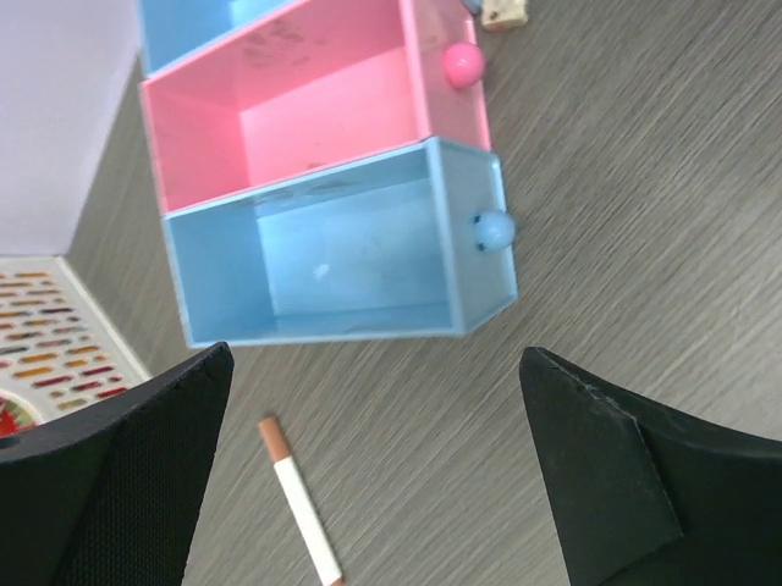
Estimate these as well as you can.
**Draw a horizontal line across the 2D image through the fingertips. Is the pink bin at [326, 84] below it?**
No.

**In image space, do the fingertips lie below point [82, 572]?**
No.

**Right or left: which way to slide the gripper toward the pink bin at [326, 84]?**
Left, I think.

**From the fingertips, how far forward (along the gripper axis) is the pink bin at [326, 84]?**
196 mm along the approach axis.

